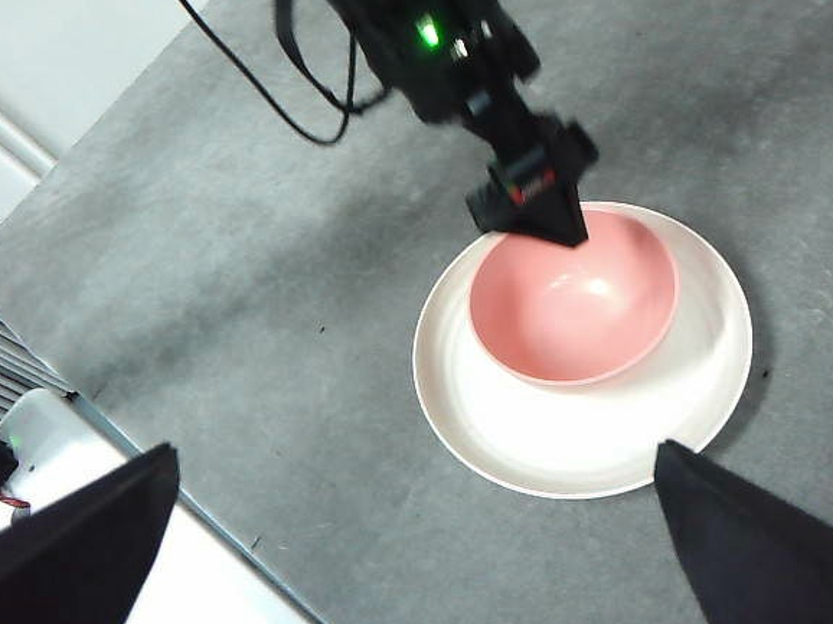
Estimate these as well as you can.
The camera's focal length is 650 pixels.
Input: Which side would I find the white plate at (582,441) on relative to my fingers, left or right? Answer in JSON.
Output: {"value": "right"}
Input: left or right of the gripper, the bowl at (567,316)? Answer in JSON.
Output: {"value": "right"}
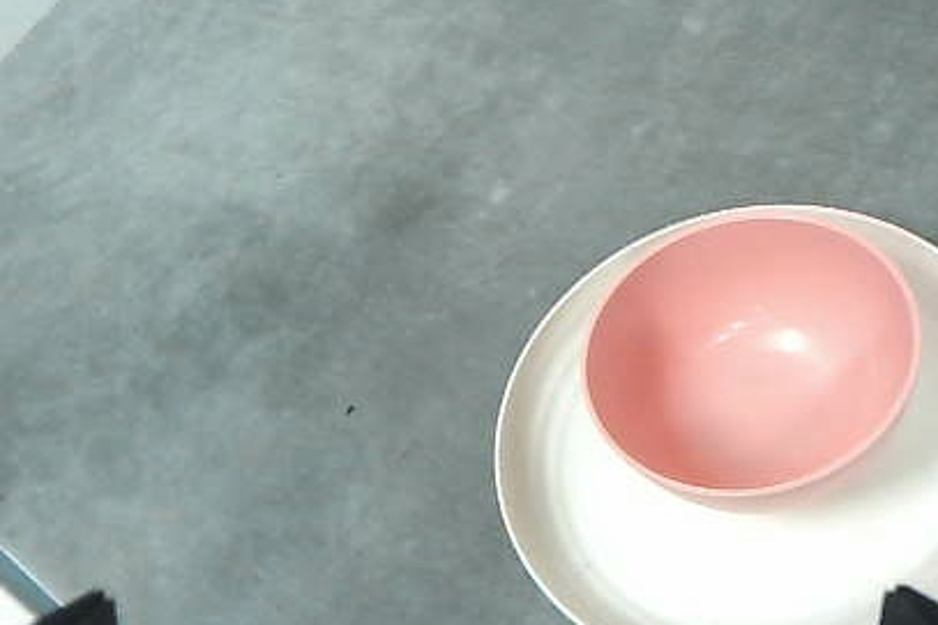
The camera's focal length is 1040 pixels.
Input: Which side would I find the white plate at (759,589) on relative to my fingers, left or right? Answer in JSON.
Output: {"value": "right"}
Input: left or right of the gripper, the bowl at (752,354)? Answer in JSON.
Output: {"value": "right"}
